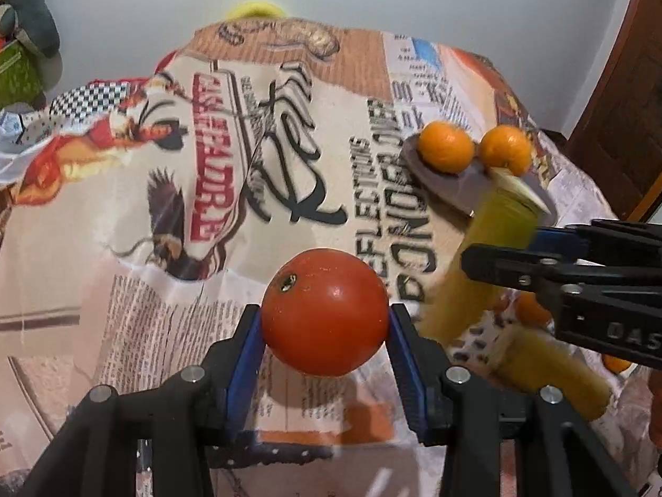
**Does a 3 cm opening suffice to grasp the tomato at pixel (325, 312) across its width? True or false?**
False.

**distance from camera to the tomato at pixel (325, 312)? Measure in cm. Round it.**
Approximately 10 cm.

